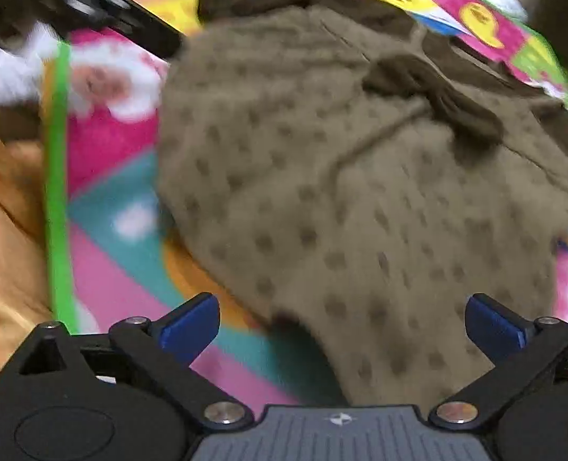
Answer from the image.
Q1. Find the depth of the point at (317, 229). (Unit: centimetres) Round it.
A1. 19

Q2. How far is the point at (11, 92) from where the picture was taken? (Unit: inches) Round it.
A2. 11

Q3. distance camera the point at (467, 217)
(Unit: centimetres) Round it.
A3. 22

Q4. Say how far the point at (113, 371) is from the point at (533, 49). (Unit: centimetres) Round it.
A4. 99

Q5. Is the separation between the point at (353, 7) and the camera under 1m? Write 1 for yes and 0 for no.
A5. 1

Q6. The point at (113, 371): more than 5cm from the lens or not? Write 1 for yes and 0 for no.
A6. 1

